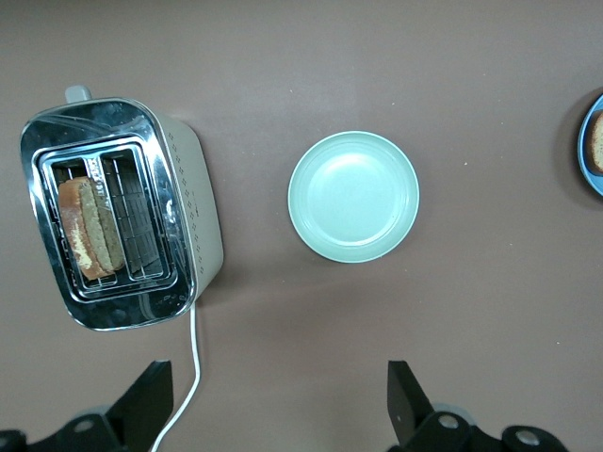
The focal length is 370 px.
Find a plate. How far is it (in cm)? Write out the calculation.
Position in the image: (354, 184)
Edges: (353, 131), (353, 262)
Size in pixels = 262 - 131 = 131 px
Physical size ≈ 19.9 cm
Distance from the camera = focal length · physical size / size in pixels = 370 · 19.9 / 131 = 56.2 cm
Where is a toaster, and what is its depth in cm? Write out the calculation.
Position in the image: (141, 157)
Edges: (97, 98), (153, 323)
Size in pixels = √((153 - 97)² + (323 - 98)²) = 232 px
Physical size ≈ 24.5 cm
Distance from the camera = focal length · physical size / size in pixels = 370 · 24.5 / 232 = 39.1 cm
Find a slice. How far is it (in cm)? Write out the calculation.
Position in the image: (87, 218)
Edges: (73, 179), (105, 275)
Size in pixels = √((105 - 73)² + (275 - 179)²) = 101 px
Physical size ≈ 10.0 cm
Distance from the camera = focal length · physical size / size in pixels = 370 · 10.0 / 101 = 36.6 cm
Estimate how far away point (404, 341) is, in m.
0.613
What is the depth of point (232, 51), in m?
0.538
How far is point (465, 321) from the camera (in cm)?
61.2
